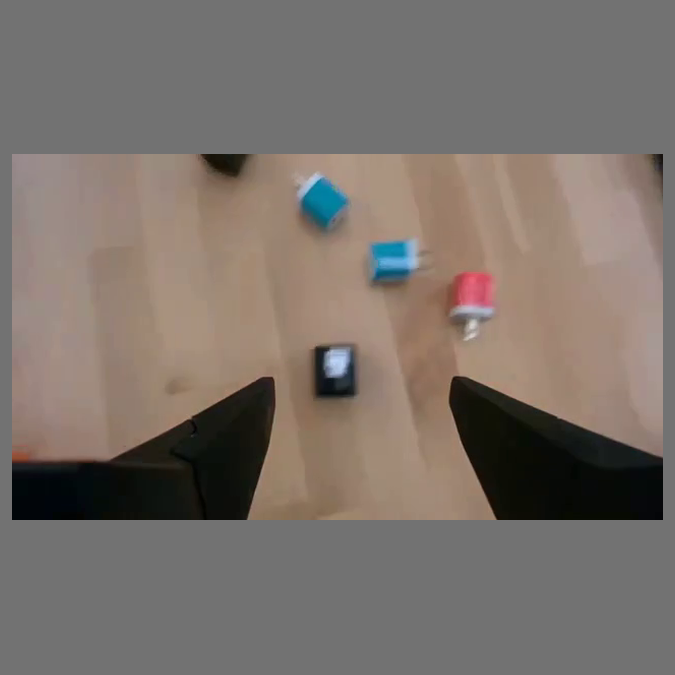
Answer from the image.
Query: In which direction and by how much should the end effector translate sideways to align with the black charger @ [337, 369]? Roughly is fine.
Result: left 1 cm
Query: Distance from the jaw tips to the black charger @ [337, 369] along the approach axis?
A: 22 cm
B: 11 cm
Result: B: 11 cm
